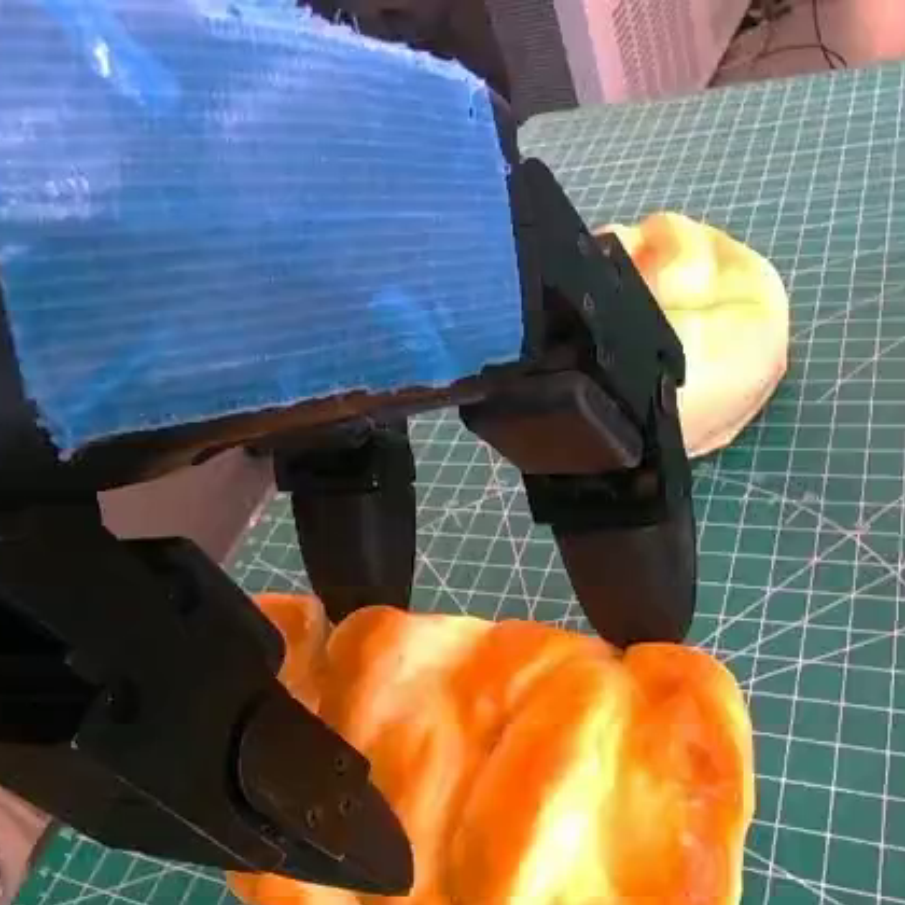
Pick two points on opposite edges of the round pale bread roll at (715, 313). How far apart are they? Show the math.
Physical size: about 6.1 cm
Endpoints: (677, 214), (754, 416)
Size in pixels = sqrt((754 - 677)^2 + (416 - 214)^2) = 216 px
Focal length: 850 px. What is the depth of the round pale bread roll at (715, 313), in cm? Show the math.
Distance = focal length * physical size / size in pixels = 850 * 6.1 / 216 = 24.0 cm
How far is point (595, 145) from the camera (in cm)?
40.1
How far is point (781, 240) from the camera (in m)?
0.302
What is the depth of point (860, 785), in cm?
16.6
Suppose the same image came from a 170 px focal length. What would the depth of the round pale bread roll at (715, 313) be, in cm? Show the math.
Distance = focal length * physical size / size in pixels = 170 * 6.1 / 216 = 4.8 cm
